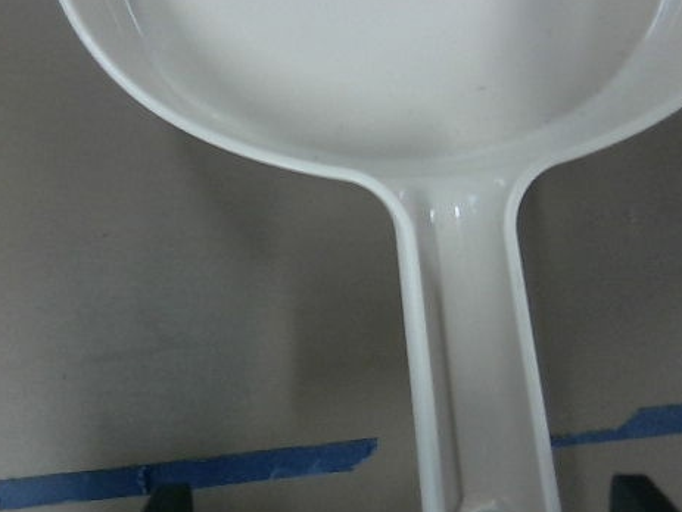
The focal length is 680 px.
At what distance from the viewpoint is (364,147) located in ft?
0.732

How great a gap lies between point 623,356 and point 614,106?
0.266ft

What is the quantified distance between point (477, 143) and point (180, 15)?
105 mm

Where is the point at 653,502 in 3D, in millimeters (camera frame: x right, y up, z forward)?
(60, -47, 130)

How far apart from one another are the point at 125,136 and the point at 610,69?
15.9cm

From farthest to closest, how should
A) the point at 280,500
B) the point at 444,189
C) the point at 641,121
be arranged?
the point at 280,500
the point at 641,121
the point at 444,189

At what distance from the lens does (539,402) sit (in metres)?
0.166

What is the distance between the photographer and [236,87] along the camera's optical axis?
222 mm

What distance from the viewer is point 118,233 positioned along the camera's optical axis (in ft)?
0.729

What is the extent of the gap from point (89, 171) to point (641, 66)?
0.180m

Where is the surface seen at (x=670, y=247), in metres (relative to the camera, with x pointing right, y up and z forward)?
(0.109, 0.003, 0.226)

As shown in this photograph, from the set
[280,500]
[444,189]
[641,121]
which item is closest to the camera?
[444,189]

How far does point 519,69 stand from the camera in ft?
0.739

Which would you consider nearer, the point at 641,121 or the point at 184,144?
the point at 641,121

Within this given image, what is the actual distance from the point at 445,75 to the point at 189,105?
0.084m

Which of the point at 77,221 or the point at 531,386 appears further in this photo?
the point at 77,221

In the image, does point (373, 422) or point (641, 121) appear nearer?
point (641, 121)

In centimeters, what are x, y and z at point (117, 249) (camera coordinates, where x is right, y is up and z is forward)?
(-7.3, 0.2, 22.2)

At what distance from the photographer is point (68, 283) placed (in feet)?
0.727

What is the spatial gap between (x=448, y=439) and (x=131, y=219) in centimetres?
12.6

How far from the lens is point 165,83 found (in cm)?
21.5

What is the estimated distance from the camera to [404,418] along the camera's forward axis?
0.222m

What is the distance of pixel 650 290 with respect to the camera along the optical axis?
225 mm
